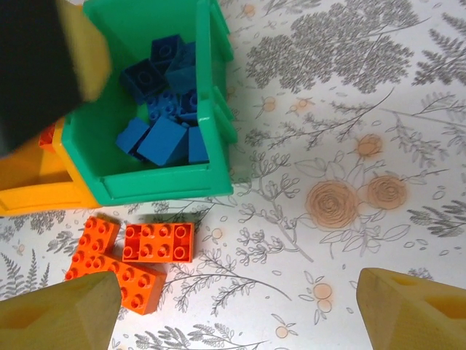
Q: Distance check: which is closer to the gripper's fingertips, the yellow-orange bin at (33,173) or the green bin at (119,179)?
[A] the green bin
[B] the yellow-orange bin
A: A
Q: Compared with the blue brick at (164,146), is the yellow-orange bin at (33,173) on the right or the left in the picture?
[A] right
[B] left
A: B
